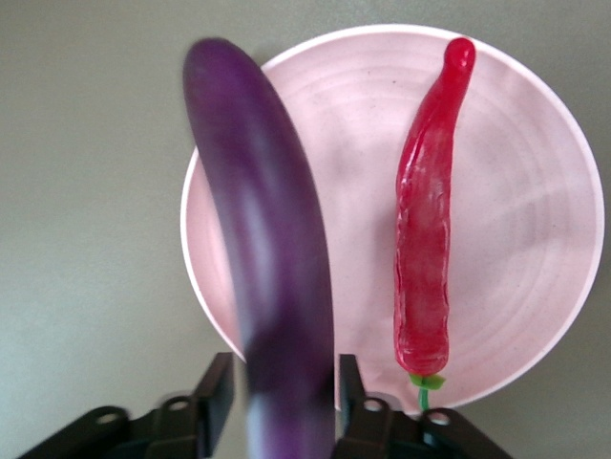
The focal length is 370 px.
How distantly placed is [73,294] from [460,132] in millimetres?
254

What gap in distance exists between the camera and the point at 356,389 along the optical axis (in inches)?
5.03

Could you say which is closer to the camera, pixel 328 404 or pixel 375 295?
pixel 328 404

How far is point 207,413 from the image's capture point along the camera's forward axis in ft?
0.399

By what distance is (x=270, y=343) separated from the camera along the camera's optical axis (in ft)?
0.458

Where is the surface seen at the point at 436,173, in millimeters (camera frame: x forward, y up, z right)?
(160, 26, 56)

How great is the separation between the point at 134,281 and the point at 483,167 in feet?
0.689

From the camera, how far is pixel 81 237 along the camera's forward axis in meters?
0.229

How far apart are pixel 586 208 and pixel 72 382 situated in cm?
33.9

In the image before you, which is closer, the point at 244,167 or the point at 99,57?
the point at 244,167

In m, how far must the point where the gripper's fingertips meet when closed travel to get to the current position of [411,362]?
0.064

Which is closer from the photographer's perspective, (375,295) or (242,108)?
(242,108)

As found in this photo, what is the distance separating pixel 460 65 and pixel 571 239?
0.093m

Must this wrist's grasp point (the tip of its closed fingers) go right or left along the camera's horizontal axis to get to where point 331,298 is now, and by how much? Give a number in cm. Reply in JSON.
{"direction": "right", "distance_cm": 2.0}

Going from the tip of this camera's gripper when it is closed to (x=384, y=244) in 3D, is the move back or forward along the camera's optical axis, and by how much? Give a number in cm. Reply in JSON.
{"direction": "forward", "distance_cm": 2.6}

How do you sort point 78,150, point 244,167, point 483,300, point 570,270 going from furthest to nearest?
point 78,150 > point 483,300 > point 570,270 > point 244,167

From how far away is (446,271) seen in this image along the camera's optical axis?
0.576ft

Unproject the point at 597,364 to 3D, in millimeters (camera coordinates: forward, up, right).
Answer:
(200, -71, 157)

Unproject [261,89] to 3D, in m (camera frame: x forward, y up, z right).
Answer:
(0.143, 0.056, -0.018)

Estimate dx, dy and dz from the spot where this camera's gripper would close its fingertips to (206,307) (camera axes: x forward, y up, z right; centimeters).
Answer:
(3.6, 2.2, -4.5)

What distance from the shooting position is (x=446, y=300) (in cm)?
17.8

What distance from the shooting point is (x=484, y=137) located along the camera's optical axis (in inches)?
6.38

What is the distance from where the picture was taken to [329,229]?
0.192m

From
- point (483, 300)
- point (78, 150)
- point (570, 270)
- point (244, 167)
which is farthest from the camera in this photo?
point (78, 150)

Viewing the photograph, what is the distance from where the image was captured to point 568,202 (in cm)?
15.9

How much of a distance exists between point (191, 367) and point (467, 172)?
8.20 inches

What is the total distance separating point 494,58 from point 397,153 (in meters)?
0.053
